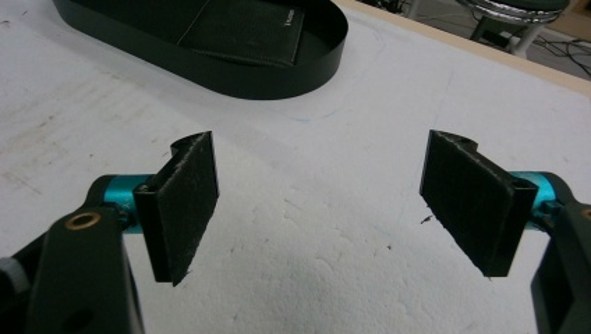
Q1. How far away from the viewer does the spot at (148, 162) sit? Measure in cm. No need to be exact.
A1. 19 centimetres

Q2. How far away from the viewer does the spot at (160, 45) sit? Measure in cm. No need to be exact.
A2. 23 centimetres

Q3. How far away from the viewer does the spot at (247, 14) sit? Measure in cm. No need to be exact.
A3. 29 centimetres

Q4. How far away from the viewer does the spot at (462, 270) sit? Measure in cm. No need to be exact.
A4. 17 centimetres

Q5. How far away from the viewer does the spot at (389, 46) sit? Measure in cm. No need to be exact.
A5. 31 centimetres

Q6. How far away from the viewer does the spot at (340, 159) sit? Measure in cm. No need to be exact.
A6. 21 centimetres

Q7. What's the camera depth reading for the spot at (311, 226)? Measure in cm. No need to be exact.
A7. 17 centimetres

